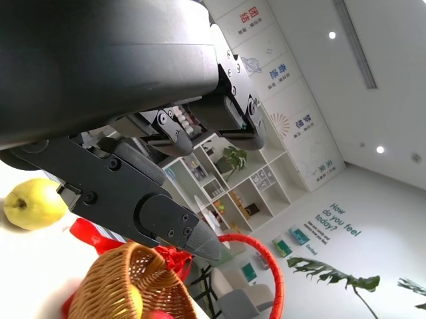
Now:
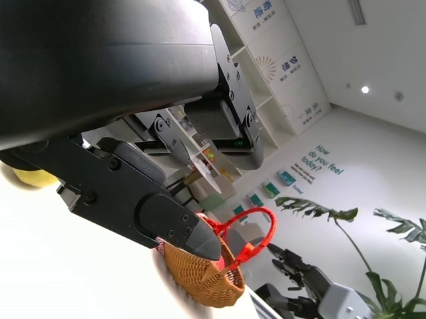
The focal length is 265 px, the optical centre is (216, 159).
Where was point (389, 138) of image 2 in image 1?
[408, 200]
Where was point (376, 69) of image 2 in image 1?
[390, 130]
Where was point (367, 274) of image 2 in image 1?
out of view
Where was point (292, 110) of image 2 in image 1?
[306, 166]
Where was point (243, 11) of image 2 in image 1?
[260, 72]
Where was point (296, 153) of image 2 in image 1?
[310, 210]
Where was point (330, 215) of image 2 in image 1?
[348, 282]
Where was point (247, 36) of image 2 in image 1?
[263, 94]
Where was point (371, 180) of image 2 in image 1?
[391, 245]
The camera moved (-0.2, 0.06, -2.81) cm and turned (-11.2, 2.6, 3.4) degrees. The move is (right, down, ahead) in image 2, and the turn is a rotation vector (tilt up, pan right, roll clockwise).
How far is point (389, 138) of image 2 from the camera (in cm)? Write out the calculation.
In image 1: (408, 200)
Lens distortion: small
Without the rotation = (408, 200) rotated by (11.2, -2.6, -3.4) degrees = (390, 137)
Disparity in x = 390 - 389 = 1 px, too small to triangulate
Estimated depth ~ 314.2 cm
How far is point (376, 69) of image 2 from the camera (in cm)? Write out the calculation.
In image 1: (390, 130)
Lens distortion: small
Without the rotation = (390, 130) rotated by (11.2, -2.6, -3.4) degrees = (377, 67)
Disparity in y = 67 - 69 = -2 px, too small to triangulate
Estimated depth ~ 283.3 cm
